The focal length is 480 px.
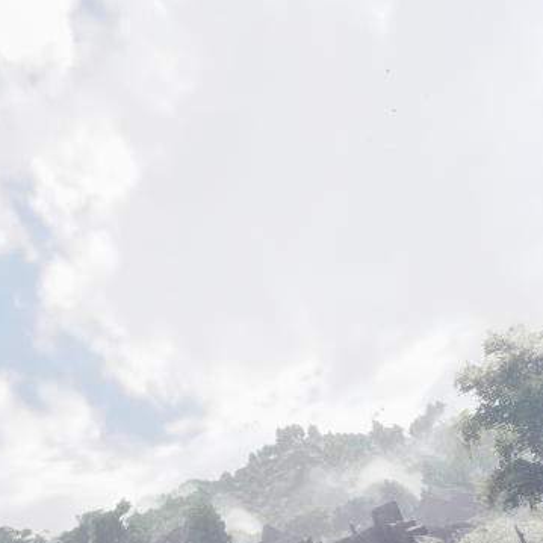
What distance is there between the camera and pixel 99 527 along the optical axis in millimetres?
54425

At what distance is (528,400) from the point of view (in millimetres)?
15750

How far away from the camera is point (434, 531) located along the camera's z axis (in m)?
42.8

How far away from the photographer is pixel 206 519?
1582 inches

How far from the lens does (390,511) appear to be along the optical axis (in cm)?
2459

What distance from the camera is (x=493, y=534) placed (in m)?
28.4

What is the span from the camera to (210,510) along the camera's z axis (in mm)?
40031
